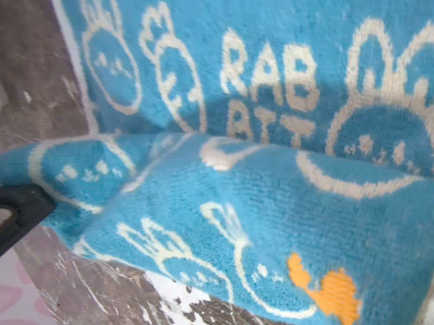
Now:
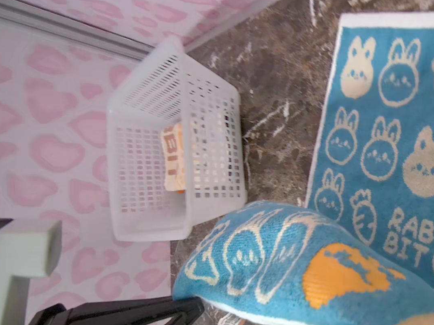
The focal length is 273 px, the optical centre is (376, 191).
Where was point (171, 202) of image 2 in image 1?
out of view
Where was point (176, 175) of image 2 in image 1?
out of view
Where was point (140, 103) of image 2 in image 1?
out of view
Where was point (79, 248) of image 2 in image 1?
out of view
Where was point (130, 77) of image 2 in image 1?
out of view
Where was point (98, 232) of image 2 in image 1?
out of view
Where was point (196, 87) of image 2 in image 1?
out of view
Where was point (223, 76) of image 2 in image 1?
out of view
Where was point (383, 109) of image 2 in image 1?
out of view
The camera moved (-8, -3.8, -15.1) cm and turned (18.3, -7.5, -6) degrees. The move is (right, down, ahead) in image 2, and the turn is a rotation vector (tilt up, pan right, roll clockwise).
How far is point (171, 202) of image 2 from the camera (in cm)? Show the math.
Match in image 1: out of view, so can't triangulate
Estimated depth ≈ 60.2 cm
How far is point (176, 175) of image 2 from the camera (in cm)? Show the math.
Match in image 1: out of view, so can't triangulate
Estimated depth ≈ 55.3 cm
